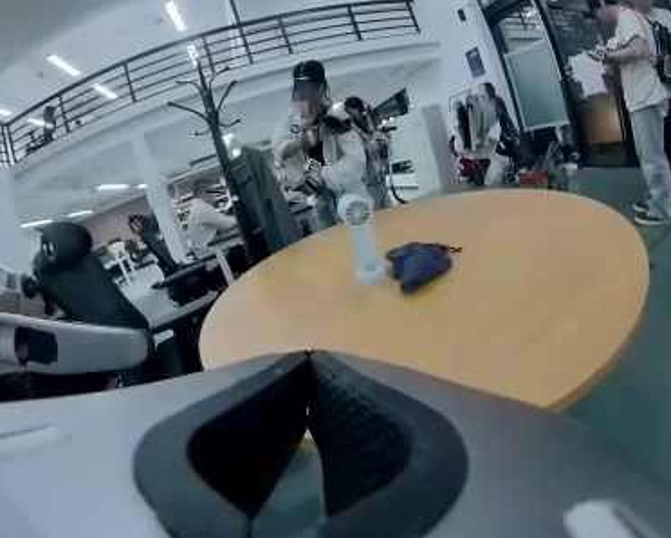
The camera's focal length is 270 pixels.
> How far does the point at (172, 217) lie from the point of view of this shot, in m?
approx. 3.443 m
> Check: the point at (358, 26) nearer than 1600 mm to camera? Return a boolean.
false
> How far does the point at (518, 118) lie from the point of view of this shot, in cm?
approx. 321.3 cm
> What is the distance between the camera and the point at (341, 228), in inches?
approx. 40.5 in
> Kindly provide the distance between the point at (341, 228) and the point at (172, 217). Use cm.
approx. 341.0 cm
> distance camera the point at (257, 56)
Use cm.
approx. 319.7 cm
